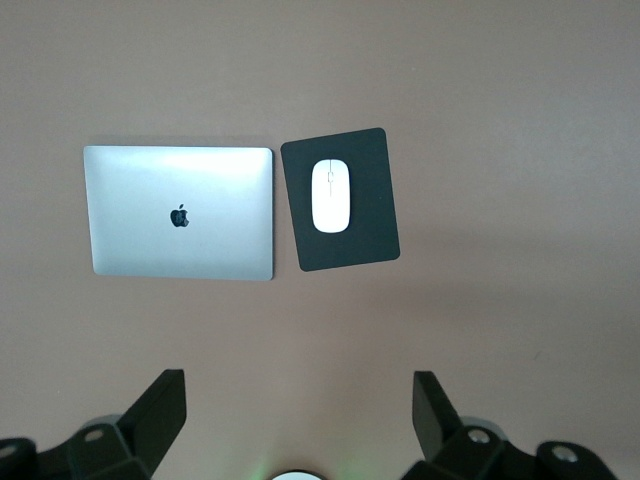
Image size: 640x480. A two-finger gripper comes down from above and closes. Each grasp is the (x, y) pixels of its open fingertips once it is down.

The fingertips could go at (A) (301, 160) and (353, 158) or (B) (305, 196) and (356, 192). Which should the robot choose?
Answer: B

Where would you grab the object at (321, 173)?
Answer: [[306, 194], [355, 194]]

